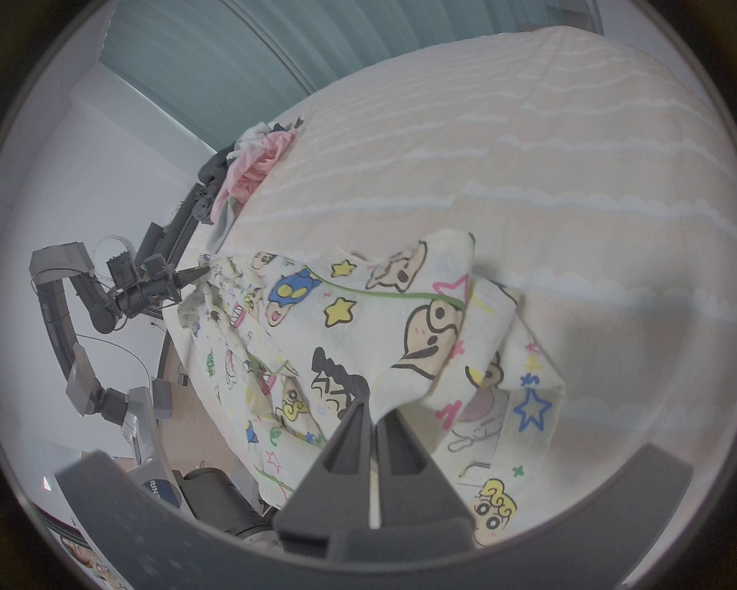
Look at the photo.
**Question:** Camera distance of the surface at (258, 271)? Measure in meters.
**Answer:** 0.242 meters

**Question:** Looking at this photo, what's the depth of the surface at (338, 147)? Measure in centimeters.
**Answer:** 31.6 centimeters

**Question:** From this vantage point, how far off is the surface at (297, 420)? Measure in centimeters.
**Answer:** 15.4 centimeters

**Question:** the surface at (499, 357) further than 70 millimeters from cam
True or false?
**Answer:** true

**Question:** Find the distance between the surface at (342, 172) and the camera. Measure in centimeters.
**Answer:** 27.1 centimeters

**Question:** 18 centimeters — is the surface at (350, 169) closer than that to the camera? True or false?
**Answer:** false

